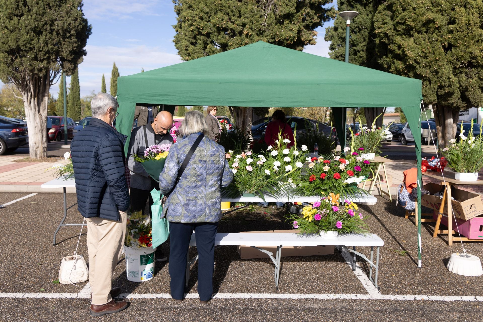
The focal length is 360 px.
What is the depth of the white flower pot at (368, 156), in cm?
713.3
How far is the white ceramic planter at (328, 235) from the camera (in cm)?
389.6
